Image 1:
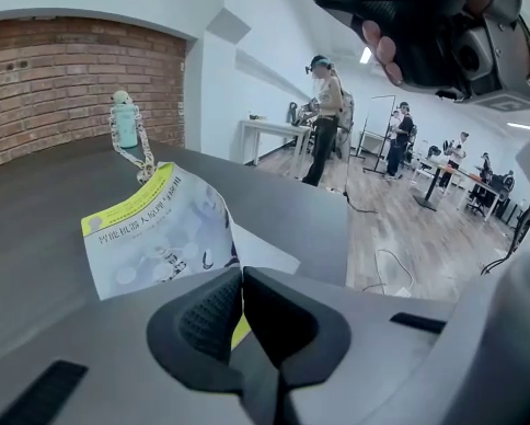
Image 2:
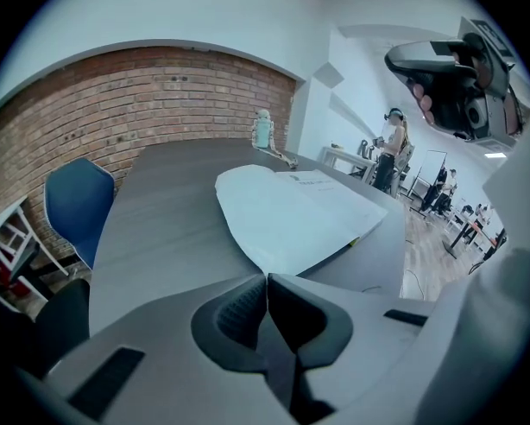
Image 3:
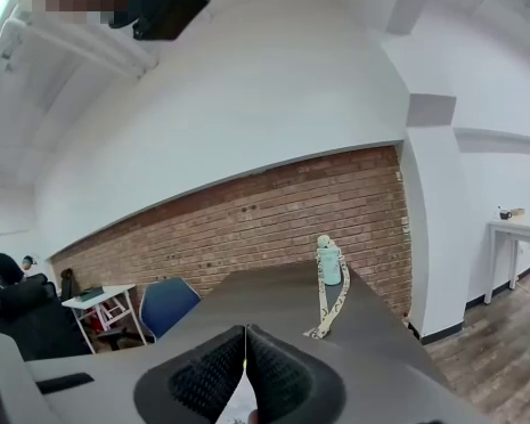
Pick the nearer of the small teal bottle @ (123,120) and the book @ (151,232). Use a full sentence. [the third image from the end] Of the book @ (151,232) and the small teal bottle @ (123,120), the one nearer the lens is the book.
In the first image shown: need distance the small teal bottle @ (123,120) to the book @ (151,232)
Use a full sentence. The direct distance between the small teal bottle @ (123,120) and the book @ (151,232) works out to 61.9 cm.
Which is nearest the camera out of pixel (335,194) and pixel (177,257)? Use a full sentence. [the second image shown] Of pixel (335,194) and pixel (177,257), the lower depth value goes to pixel (177,257).
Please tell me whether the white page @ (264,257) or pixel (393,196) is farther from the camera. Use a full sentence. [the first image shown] Comparing how far the white page @ (264,257) and pixel (393,196) are from the camera, the farther is pixel (393,196).
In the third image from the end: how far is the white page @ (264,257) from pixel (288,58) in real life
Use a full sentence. The straight-line distance between pixel (288,58) and the white page @ (264,257) is 375.8 cm.
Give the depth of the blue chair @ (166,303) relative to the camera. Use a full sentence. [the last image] Seen from the camera, the blue chair @ (166,303) lies at a depth of 111.5 cm.
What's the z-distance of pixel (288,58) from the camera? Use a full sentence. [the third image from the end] Pixel (288,58) lies at roughly 242.8 cm from the camera.
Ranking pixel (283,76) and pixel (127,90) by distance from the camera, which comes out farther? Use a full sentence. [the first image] Given pixel (283,76) and pixel (127,90), the farther one from the lens is pixel (283,76).
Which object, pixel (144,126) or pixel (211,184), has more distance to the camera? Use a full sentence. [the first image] Of pixel (144,126) and pixel (211,184), the camera is farther from pixel (144,126).
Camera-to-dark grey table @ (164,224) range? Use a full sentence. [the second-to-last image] The dark grey table @ (164,224) lies at roughly 19.1 cm from the camera.
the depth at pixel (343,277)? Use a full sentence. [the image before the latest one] The distance from the camera to pixel (343,277) comes out to 14.9 cm.
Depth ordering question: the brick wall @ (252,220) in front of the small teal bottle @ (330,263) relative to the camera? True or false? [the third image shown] false
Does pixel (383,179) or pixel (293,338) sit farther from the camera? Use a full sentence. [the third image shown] When pixel (383,179) and pixel (293,338) are compared by camera distance, the farther is pixel (383,179).
